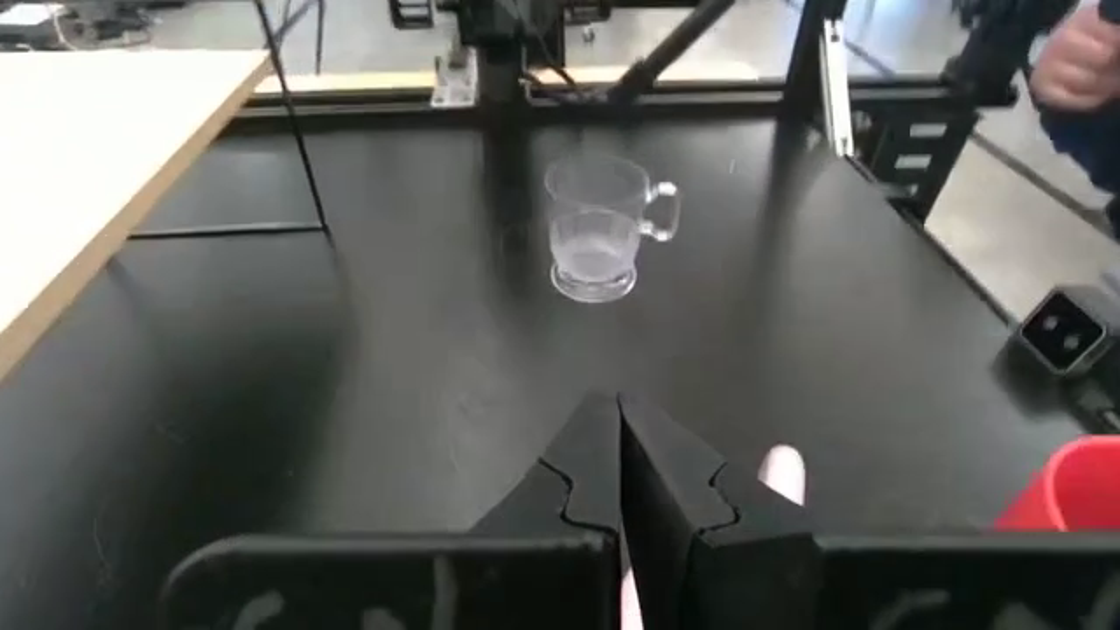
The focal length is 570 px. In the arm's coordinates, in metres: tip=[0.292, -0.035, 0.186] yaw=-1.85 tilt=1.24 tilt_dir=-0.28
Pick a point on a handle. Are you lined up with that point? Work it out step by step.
Handle: pixel (662, 191)
Going straight down, the gripper lands: below the picture
Error right in the picture: about 0.059 m
Error up in the picture: about 0.292 m
Picture right, in the arm's axes = (cos(yaw), sin(yaw)) = (cos(-1.85), sin(-1.85)) = (-0.276, -0.961)
Picture up, in the arm's axes = (-sin(yaw), cos(yaw)) = (0.961, -0.276)
Move = error right * picture right + error up * picture up = 0.059 * (-0.276, -0.961) + 0.292 * (0.961, -0.276) = (0.264, -0.137) m
New position = tip + move = (0.292, -0.035) + (0.264, -0.137) = (0.556, -0.172) m
Length of the move = sqrt(0.264^2 + (-0.137)^2) = 0.297 m
Lined up (within 0.02 m)? 0.297 >= 0.02, so no
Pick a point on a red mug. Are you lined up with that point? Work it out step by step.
Red mug: pixel (1082, 496)
Going straight down, the gripper lands: below the picture
Error right in the picture: about 0.209 m
Error up in the picture: about 0.064 m
Picture right, in the arm's axes = (cos(yaw), sin(yaw)) = (cos(-1.85), sin(-1.85)) = (-0.276, -0.961)
Picture up, in the arm's axes = (-sin(yaw), cos(yaw)) = (0.961, -0.276)
Move = error right * picture right + error up * picture up = 0.209 * (-0.276, -0.961) + 0.064 * (0.961, -0.276) = (0.004, -0.219) m
New position = tip + move = (0.292, -0.035) + (0.004, -0.219) = (0.296, -0.254) m
Length of the move = sqrt(0.004^2 + (-0.219)^2) = 0.219 m
Lined up (within 0.02 m)? 0.219 >= 0.02, so no
